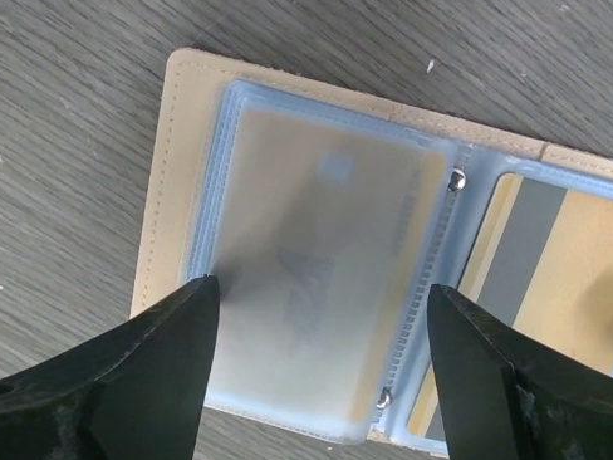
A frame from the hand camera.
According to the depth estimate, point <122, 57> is 14.5 cm from the camera.
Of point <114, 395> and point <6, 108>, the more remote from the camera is point <6, 108>.
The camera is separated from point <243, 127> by 14.6 cm.
